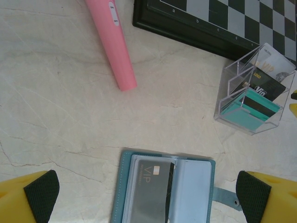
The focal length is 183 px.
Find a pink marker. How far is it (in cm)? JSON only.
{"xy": [113, 44], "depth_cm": 20.6}
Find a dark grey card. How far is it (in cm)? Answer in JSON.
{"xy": [149, 193], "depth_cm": 23.0}
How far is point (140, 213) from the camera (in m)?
0.223
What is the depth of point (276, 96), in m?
0.308
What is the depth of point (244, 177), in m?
0.086
